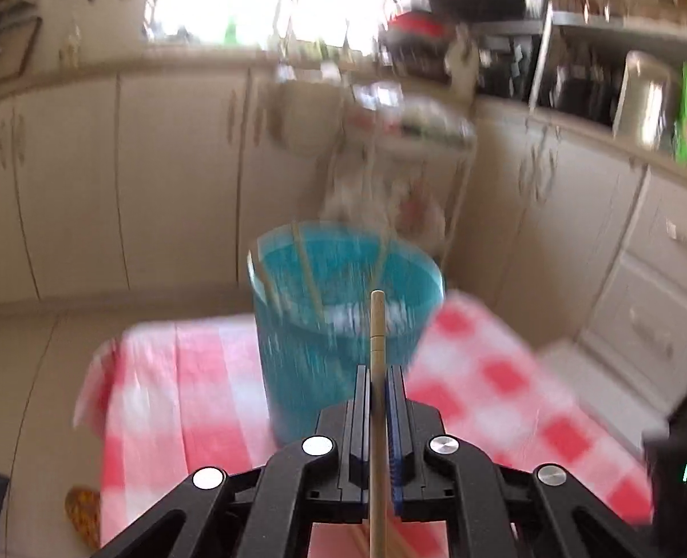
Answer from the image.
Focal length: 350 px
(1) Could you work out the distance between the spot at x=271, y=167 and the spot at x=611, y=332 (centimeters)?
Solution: It's about 101.4 centimeters.
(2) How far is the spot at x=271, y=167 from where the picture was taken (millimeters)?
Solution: Depth: 965 millimeters.
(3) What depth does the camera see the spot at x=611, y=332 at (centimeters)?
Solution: I'd estimate 67.0 centimeters.
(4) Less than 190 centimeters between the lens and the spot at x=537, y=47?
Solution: Yes
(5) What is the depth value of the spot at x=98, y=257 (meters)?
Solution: I'd say 0.896 meters.
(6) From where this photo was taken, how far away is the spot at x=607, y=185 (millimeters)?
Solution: Close to 651 millimeters.
